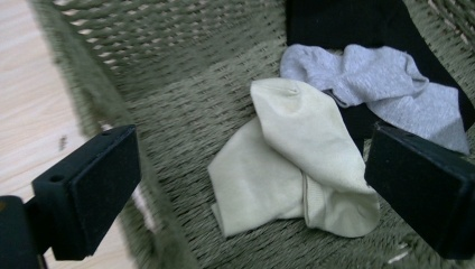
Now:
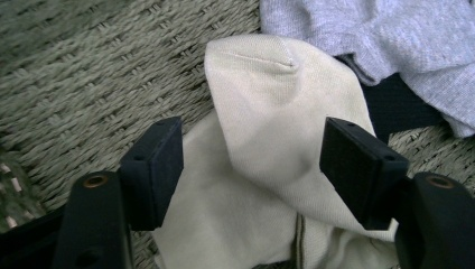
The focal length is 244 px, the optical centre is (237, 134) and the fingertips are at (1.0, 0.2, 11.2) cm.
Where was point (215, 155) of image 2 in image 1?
[253, 141]
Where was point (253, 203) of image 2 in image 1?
[276, 169]
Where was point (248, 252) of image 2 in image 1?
[271, 204]
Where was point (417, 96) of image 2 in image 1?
[379, 118]
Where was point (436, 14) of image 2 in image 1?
[380, 71]
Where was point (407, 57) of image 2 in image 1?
[365, 92]
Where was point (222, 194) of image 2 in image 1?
[256, 165]
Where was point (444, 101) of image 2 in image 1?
[395, 119]
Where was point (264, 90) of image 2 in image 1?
[282, 104]
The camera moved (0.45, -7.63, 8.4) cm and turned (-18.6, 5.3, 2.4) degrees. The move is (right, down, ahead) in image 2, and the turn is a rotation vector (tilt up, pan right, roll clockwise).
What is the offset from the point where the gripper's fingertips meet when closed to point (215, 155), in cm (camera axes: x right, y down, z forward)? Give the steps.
Same point in image 1: (253, 141)
Lens distortion: small
With the camera's turn undone = (253, 141) rotated by (18.6, -5.3, -2.4) degrees = (229, 59)
Disparity in y = 59 − 155 = -96 px
Pixels from centre = 59 − 134 = -75 px
Depth = (focal length × move down − pixels from centre × move ahead) ÷ disparity = (244 × (-7.63) − (-75) × 8.4) ÷ (-96) = (-1861.72 − (-630)) ÷ (-96) = -1231.72 ÷ (-96) = 12.8 cm
Right of the camera = (x − centre x) × depth ÷ focal length = (215 − 237) × 12.8 ÷ 244 = -1.2 cm
Down from the camera = (y − centre y) × depth ÷ focal length = (155 − 134) × 12.8 ÷ 244 = 1.1 cm
From the fingertips = (right, down, depth) − fingertips = (-1.2, 1.1, 12.8) − (1.0, 0.2, 11.2) = (-2.2, 0.9, 1.6) cm
If I closed now, would that point be between the fingertips? maybe
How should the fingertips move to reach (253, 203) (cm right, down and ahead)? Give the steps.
Same point in image 1: (276, 169)
Lens distortion: small
With the camera's turn undone = (276, 169) rotated by (18.6, -5.3, -2.4) degrees = (253, 88)
Disparity in y = 88 − 203 = -115 px
Pixels from centre = 88 − 134 = -46 px
Depth = (focal length × move down − pixels from centre × move ahead) ÷ disparity = (244 × (-7.63) − (-46) × 8.4) ÷ (-115) = (-1861.72 − (-386.4)) ÷ (-115) = -1475.32 ÷ (-115) = 12.8 cm
Right of the camera = (x − centre x) × depth ÷ focal length = (253 − 237) × 12.8 ÷ 244 = 0.8 cm
Down from the camera = (y − centre y) × depth ÷ focal length = (203 − 134) × 12.8 ÷ 244 = 3.6 cm
From the fingertips = (right, down, depth) − fingertips = (0.8, 3.6, 12.8) − (1.0, 0.2, 11.2) = (-0.2, 3.4, 1.6) cm
If I closed now, would that point be between the fingertips? no
